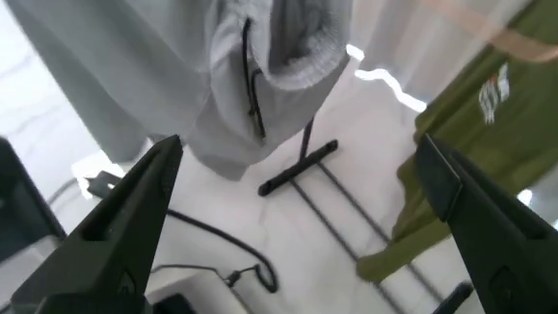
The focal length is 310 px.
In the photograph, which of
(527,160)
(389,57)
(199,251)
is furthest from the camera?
(389,57)

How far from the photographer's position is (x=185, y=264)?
1.101 meters

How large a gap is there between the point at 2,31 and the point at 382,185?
2.065 meters

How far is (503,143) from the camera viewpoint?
43.8 cm

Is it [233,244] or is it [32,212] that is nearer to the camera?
[32,212]

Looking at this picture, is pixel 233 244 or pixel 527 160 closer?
pixel 527 160

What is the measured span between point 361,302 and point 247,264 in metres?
0.417

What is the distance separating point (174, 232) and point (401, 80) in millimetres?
1240

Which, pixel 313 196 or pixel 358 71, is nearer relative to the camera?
pixel 313 196

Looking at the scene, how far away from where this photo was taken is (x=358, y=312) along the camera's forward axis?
1058 mm

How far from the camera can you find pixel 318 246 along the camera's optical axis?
1.163 metres

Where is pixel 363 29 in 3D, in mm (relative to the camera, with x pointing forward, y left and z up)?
(1477, -408, 614)

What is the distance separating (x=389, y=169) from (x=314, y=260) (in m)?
0.514

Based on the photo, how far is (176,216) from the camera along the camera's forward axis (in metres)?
1.197

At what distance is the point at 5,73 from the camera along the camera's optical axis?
57.68 inches

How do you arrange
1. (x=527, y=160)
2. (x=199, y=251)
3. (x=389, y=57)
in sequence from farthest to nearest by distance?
(x=389, y=57) → (x=199, y=251) → (x=527, y=160)

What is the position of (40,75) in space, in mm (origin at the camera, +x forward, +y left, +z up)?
(1478, 1155, 396)

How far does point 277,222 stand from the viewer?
1.200m

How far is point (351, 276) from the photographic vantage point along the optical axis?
1.111 meters

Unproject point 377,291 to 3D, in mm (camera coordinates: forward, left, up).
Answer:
(1093, -344, -468)

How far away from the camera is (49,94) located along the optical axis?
1431 millimetres

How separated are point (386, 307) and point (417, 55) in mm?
1041

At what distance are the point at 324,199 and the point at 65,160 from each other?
1.085 meters
